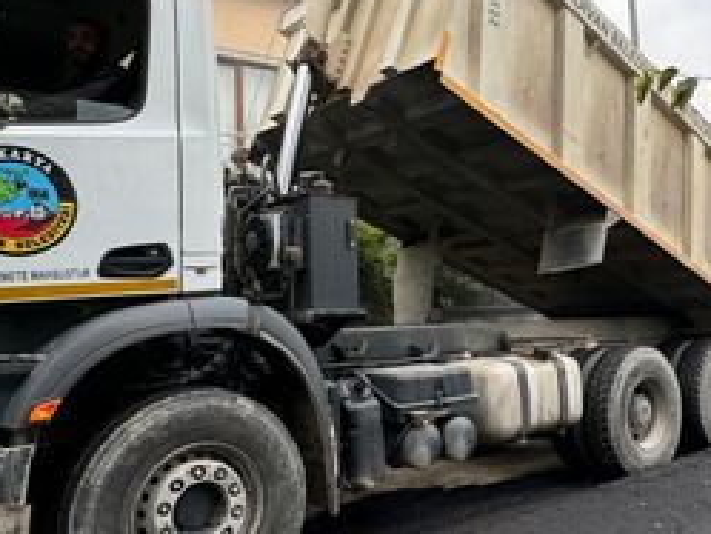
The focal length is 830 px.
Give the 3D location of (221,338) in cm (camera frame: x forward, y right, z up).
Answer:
(363, -54, -30)

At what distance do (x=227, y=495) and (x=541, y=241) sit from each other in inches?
126

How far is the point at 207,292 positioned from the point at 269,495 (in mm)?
878

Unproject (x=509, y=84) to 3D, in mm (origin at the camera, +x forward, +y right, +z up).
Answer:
(4577, 874, 1018)

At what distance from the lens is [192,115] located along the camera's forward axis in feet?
11.7

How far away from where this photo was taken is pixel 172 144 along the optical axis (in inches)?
138

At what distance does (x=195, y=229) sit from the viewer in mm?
3555

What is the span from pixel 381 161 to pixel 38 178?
2.69 metres

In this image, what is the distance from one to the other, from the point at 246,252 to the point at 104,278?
836 millimetres

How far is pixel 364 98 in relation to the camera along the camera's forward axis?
4.71 meters

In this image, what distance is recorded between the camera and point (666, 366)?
18.9 feet

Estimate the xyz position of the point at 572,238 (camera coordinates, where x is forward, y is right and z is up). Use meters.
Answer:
(5.41, 1.47, 0.19)

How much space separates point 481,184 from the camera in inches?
211

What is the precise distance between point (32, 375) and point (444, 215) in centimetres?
352

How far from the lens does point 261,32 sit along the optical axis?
43.8 feet

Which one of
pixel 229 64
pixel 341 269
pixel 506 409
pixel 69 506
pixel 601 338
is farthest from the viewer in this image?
pixel 229 64

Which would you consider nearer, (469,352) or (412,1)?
(412,1)

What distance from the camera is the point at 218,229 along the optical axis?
3.62 meters

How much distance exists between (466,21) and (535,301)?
3.15m

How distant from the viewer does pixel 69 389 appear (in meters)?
3.15

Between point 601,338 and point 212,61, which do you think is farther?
point 601,338

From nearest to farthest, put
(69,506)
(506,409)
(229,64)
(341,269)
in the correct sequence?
(69,506)
(341,269)
(506,409)
(229,64)
